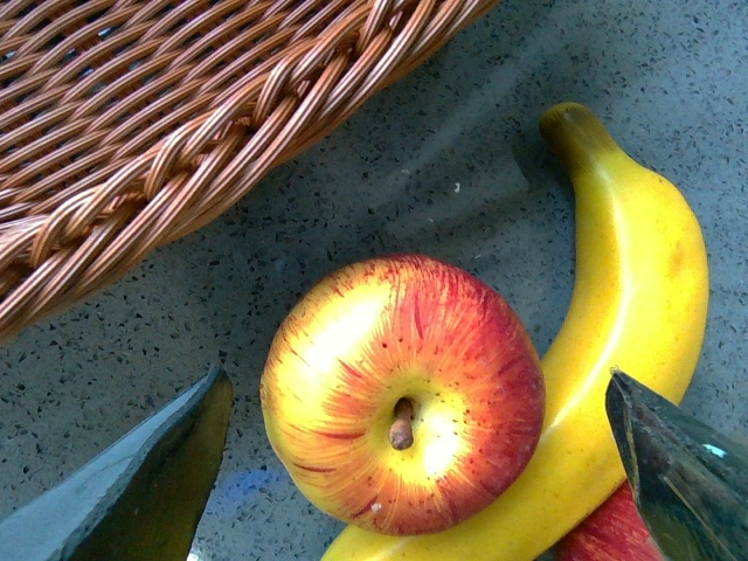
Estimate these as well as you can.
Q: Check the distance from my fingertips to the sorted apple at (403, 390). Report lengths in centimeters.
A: 0.7 centimeters.
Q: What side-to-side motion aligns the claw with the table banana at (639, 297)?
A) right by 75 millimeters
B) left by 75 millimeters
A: A
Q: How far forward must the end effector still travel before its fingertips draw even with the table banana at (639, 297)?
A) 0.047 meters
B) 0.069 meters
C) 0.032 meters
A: A
